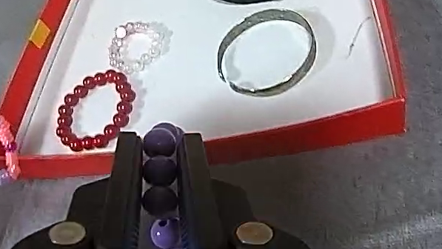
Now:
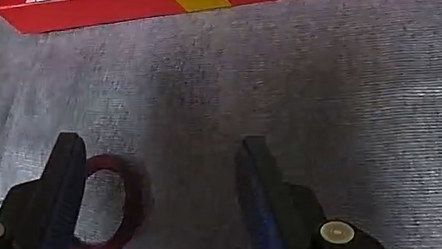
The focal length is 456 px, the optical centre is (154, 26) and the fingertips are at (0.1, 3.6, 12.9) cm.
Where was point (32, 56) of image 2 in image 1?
[18, 200]
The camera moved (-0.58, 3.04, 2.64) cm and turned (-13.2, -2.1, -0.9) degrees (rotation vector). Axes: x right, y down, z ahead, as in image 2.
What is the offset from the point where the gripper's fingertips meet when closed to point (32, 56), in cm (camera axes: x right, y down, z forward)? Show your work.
Match in image 1: (18, 200)
Lens distortion: too large to triangulate
Depth by eye ≈ 28.4 cm
Right of the camera ≈ -7.8 cm
Down from the camera ≈ 1.9 cm
Offset = (right, down, depth) - fingertips = (-7.8, 1.9, 28.4) - (0.1, 3.6, 12.9) = (-7.9, -1.7, 15.5) cm
Would the fingertips close on that exact spot? no
